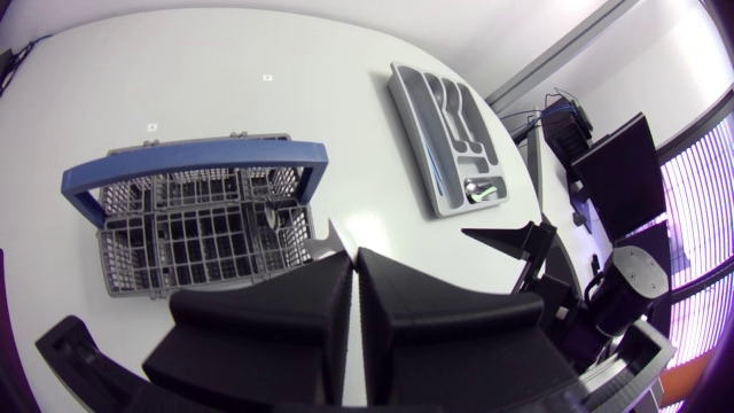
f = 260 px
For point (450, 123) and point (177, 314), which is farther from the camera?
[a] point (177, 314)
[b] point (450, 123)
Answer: b
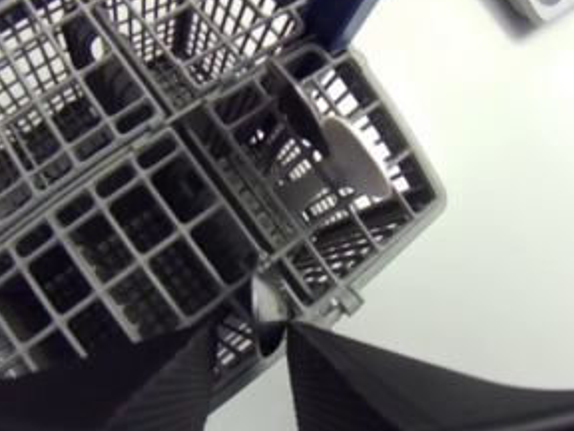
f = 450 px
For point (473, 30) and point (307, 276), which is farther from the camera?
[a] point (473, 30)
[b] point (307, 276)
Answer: a
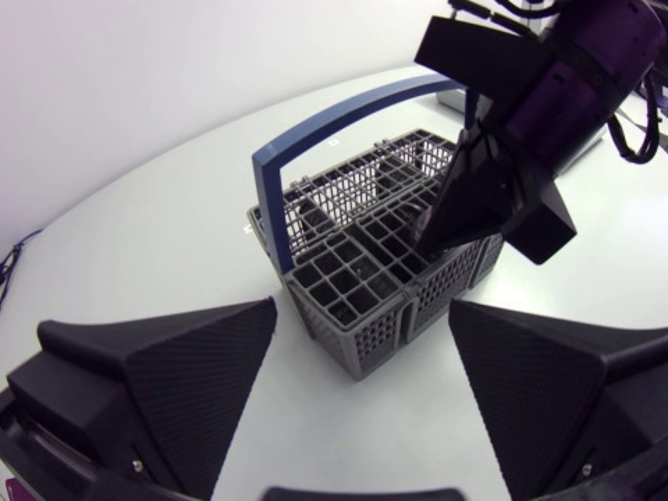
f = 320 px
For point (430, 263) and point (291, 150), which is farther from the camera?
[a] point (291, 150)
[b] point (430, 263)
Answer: b
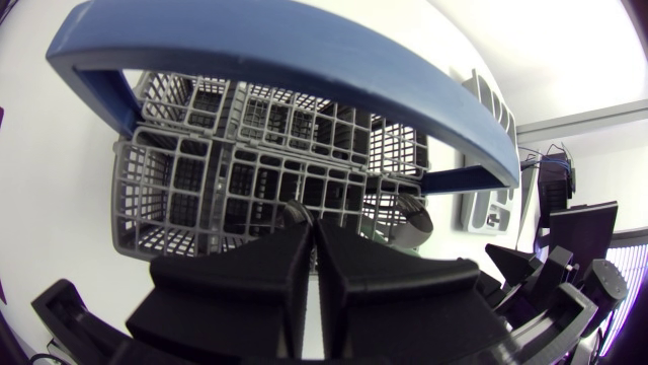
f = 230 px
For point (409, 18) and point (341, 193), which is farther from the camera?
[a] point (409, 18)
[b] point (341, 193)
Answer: a
